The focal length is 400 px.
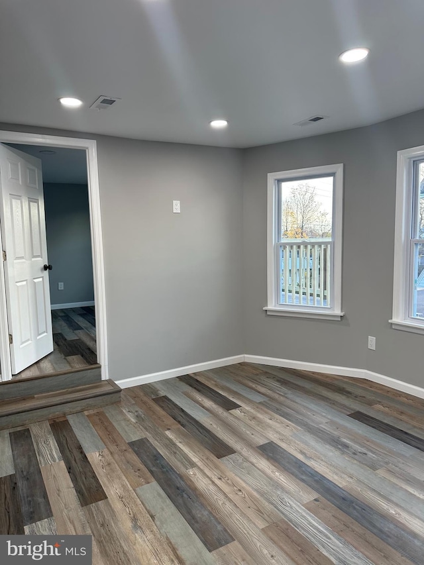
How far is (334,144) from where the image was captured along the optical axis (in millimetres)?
3707

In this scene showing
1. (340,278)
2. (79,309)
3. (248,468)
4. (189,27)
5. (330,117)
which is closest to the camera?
(189,27)

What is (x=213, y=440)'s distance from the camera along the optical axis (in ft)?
9.09

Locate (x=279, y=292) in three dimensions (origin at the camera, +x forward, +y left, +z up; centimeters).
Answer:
(422, -71, -11)

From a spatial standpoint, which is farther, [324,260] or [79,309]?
[79,309]

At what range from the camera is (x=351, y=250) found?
374 cm

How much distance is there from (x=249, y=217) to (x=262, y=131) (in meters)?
0.98

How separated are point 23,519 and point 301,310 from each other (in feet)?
9.51

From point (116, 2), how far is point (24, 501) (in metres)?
2.42

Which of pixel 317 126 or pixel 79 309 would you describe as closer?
pixel 317 126

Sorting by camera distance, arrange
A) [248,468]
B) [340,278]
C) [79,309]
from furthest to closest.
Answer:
1. [79,309]
2. [340,278]
3. [248,468]

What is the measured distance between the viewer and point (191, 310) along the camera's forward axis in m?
4.11

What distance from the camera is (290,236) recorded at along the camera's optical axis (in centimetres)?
411

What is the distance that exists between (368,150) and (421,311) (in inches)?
58.5

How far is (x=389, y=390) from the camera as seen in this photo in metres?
3.52

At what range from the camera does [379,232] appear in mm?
3547

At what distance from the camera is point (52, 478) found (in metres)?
2.35

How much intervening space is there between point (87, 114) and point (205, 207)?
1.52m

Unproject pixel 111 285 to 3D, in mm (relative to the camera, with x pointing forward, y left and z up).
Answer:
(3662, 923, -30)

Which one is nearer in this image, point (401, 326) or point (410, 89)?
point (410, 89)

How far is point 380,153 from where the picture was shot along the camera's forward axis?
3.48 metres

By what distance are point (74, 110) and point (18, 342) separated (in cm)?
195

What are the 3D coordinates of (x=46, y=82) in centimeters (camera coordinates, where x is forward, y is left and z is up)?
(231, 96, 116)
